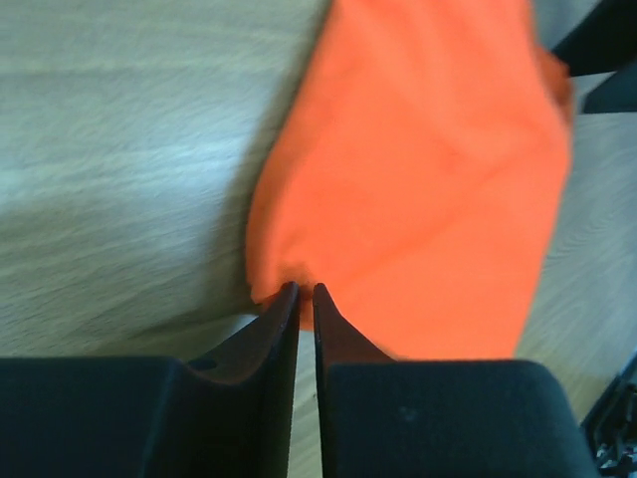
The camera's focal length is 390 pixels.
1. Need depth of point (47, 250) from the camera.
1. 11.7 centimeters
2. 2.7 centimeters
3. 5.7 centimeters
1
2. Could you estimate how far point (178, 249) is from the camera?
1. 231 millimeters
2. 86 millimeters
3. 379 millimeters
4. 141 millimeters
4
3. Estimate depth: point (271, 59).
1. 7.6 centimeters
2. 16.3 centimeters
2
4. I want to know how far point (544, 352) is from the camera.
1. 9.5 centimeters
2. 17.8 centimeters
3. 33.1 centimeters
3
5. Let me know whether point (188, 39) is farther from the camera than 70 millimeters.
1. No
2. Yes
2
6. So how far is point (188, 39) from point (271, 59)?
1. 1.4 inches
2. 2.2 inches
1
